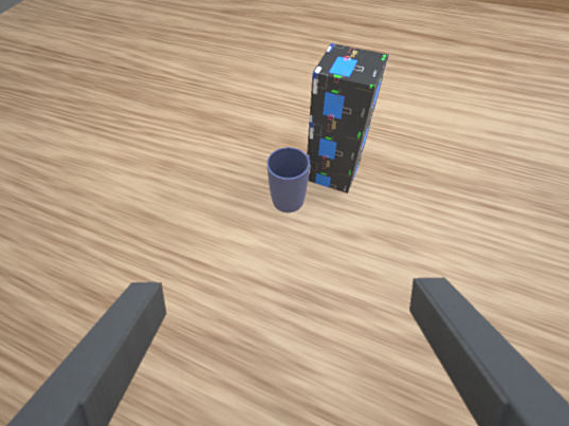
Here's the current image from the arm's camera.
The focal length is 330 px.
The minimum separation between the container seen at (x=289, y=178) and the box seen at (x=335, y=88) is 1.4 cm.
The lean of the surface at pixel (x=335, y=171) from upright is 0°.
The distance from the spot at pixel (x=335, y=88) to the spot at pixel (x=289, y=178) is 9.5 cm.
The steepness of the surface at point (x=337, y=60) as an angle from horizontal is 0°.
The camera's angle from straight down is 33°.
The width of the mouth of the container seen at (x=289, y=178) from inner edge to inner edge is 4.2 cm.
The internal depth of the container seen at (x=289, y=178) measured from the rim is 6.2 cm.
